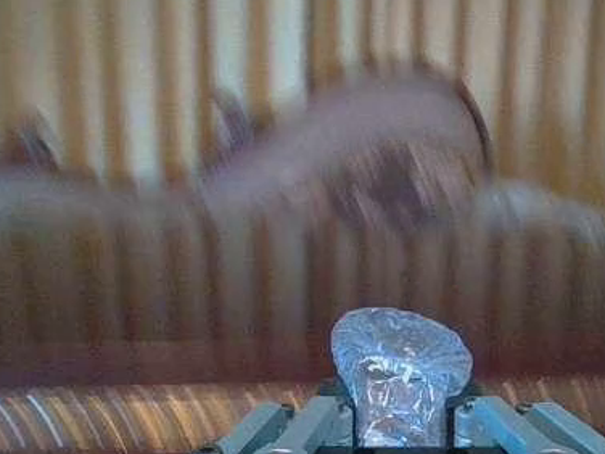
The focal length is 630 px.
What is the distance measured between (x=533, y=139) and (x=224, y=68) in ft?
4.144

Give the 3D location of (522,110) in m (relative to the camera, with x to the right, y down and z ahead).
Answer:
(0.894, -0.475, 2.498)

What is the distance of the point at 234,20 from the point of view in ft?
7.822

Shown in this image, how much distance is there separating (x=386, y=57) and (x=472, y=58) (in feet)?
1.136

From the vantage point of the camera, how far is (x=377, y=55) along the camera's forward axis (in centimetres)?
243.8

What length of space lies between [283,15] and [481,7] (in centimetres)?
77.2

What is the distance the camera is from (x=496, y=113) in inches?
98.19

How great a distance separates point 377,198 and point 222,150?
1.775 ft

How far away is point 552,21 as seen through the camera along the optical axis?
96.00 inches

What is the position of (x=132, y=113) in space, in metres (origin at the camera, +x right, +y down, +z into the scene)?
(-0.630, -0.425, 2.446)

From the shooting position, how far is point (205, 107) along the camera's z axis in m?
2.442

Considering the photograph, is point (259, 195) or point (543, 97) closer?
point (259, 195)

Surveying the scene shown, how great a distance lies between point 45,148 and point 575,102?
77.44 inches

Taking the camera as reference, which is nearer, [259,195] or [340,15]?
[259,195]

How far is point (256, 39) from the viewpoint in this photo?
240.1 centimetres

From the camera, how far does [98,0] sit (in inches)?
93.17

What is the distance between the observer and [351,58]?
2435 millimetres

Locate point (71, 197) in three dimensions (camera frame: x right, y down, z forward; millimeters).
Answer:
(-651, -83, 1859)

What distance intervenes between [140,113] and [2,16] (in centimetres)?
57.2

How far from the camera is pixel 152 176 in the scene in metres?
2.467
